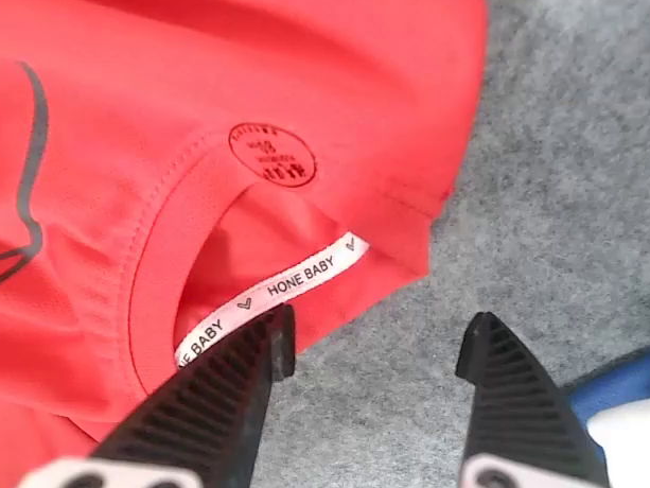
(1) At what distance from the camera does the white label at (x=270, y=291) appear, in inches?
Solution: 6.4
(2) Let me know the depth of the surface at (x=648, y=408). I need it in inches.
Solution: 5.3
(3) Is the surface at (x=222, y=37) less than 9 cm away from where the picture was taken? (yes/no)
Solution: no
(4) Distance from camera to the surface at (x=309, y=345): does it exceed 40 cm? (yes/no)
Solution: no
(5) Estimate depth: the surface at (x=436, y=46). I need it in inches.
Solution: 5.1
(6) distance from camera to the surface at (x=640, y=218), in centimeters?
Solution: 15.2
